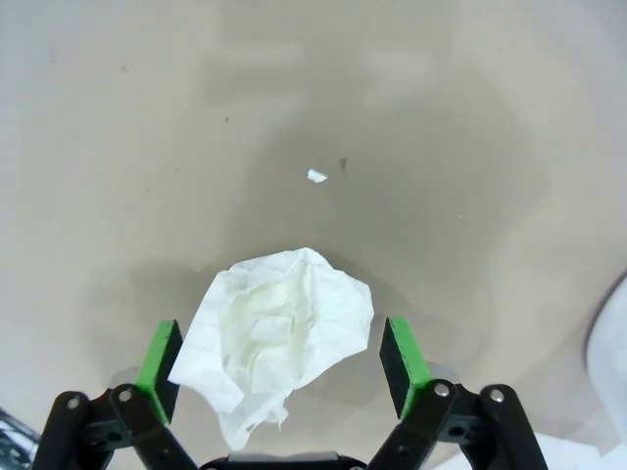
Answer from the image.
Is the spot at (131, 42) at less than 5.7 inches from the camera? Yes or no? yes
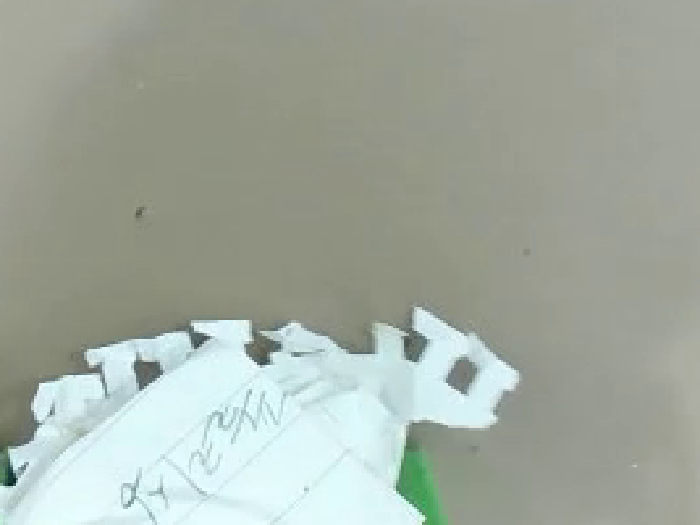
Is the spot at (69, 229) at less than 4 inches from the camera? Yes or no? no
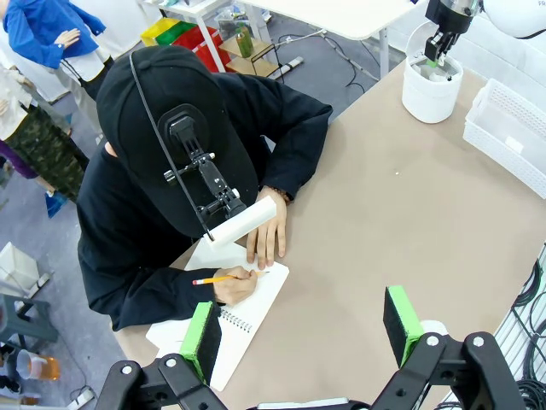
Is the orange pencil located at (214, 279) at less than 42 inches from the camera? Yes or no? yes
